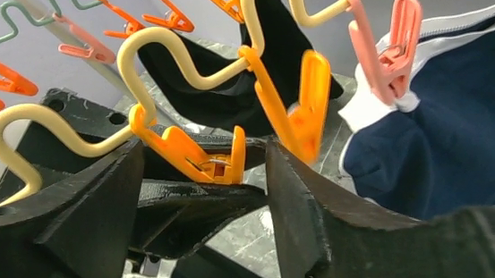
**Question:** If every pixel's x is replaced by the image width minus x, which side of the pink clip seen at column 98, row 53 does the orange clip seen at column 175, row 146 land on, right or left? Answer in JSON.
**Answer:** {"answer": "left"}

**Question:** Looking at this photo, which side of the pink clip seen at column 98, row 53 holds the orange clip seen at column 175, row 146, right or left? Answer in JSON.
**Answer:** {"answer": "right"}

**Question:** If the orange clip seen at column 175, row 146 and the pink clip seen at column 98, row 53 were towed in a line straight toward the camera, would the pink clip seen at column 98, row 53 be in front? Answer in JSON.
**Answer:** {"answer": "no"}

